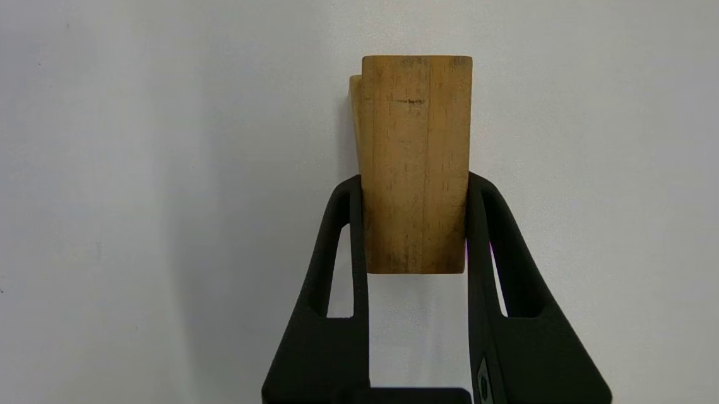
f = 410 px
<question>Is point (620, 294) nearer than 7 centimeters to the camera or not? Answer in JSON.</question>
<answer>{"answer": false}</answer>
<question>Tell me how far into the scene point (653, 36) sits, measured from the camera. Use cm. Answer in JSON.</question>
<answer>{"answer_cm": 18.2}</answer>
<question>Tell me the distance between the camera and point (699, 182). Use cm. Answer in JSON.</question>
<answer>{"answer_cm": 18.3}</answer>
<question>what is distance between point (511, 336) and point (653, 36)
Use cm. Answer in JSON.</question>
<answer>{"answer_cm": 17.9}</answer>
<question>Of point (398, 88) and point (497, 5), which one is farther from the camera? Answer in JSON.</question>
<answer>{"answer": "point (497, 5)"}</answer>
<question>Depth comparison between point (511, 336) and point (398, 131): which is farther? Answer in JSON.</question>
<answer>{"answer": "point (398, 131)"}</answer>
